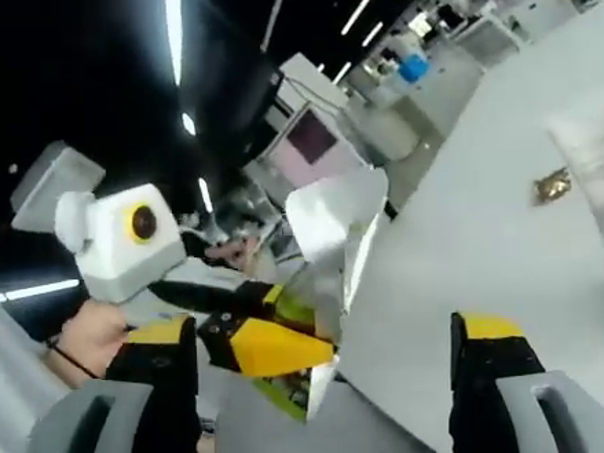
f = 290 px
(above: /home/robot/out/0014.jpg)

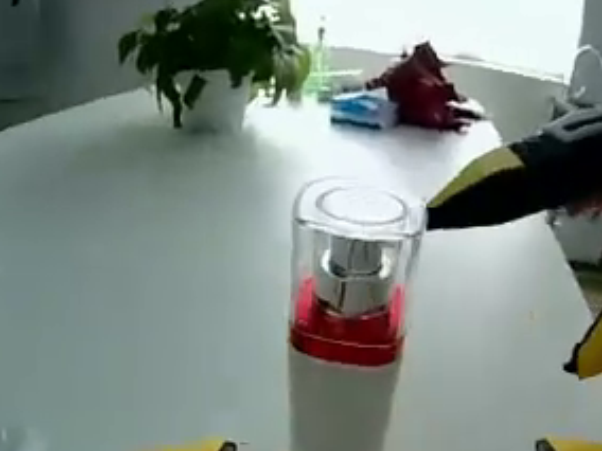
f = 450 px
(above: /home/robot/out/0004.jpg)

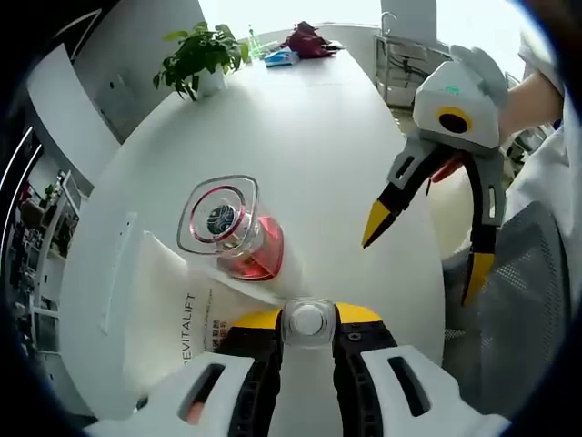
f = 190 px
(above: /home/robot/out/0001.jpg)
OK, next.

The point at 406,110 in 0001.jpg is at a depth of 61.5 inches.
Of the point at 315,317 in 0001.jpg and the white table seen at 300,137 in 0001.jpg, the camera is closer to the point at 315,317 in 0001.jpg.
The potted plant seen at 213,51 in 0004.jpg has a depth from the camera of 30.6 inches.
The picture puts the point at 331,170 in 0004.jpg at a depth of 27.1 inches.
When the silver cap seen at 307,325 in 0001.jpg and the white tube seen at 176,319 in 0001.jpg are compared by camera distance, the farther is the silver cap.
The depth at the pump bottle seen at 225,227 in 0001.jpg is 2.9 inches.
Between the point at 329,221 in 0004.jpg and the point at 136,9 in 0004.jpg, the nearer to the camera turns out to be the point at 329,221 in 0004.jpg.
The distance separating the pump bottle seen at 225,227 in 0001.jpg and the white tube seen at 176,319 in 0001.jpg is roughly 1.6 inches.
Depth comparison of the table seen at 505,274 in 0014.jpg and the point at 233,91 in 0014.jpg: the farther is the point at 233,91 in 0014.jpg.
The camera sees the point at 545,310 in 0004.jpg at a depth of 14.1 inches.
